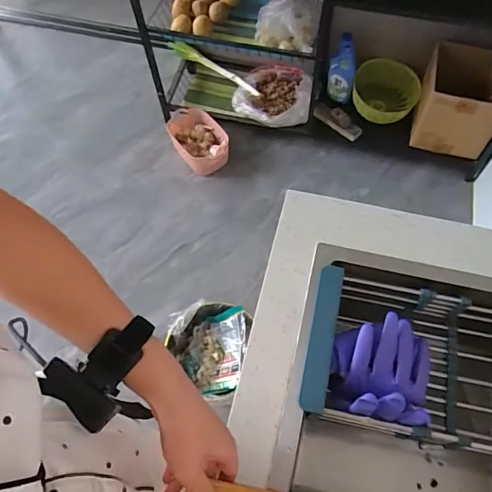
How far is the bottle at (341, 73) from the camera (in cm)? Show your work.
Opposite edges: (347, 32), (336, 103)
Physical size ≈ 24.8 cm
Size in pixels = √((347 − 336)² + (103 − 32)²) = 72 px
Focal length ≈ 420 px
Distance from the camera = focal length × physical size ÷ size in pixels = 420 × 24.8 ÷ 72 = 144.7 cm
